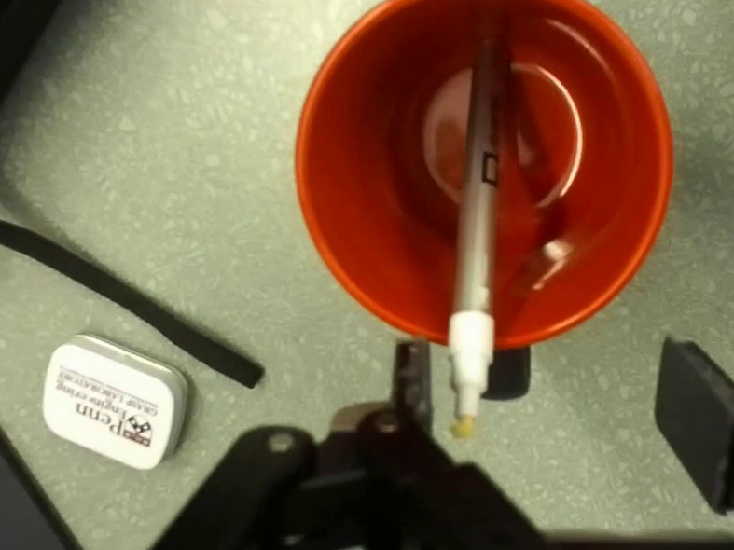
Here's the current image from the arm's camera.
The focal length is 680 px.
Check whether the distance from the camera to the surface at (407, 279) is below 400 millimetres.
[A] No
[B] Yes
B

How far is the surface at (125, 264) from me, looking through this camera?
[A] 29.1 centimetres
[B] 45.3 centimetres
A

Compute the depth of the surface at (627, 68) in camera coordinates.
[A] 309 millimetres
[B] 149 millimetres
B

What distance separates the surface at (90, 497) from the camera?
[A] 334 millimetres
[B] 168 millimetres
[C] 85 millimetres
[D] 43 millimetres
A

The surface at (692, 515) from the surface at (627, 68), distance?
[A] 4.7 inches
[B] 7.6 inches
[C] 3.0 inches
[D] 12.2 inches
B

